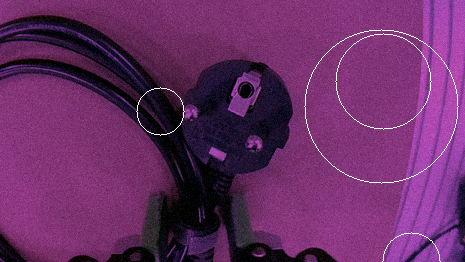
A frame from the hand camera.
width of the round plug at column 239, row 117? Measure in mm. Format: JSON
{"result_mm": 35}

